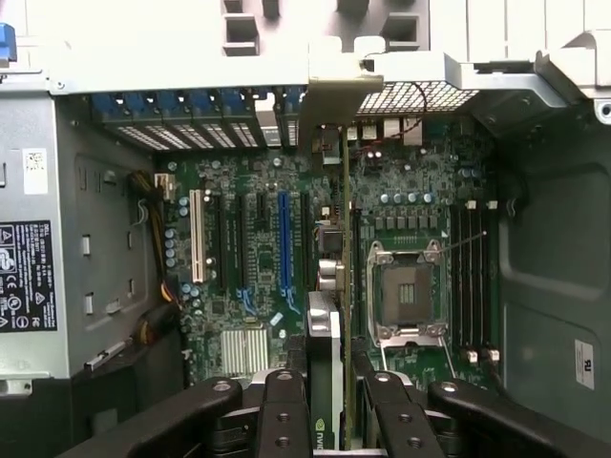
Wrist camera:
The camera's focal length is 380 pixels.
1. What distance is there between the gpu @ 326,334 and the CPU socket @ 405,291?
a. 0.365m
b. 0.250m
b
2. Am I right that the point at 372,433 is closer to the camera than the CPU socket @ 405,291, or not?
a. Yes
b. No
a
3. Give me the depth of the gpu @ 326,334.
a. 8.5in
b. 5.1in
b
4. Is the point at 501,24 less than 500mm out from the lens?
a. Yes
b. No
a
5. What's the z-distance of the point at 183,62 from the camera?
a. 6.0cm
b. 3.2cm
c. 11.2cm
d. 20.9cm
d
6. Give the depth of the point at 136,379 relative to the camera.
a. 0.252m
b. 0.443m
a
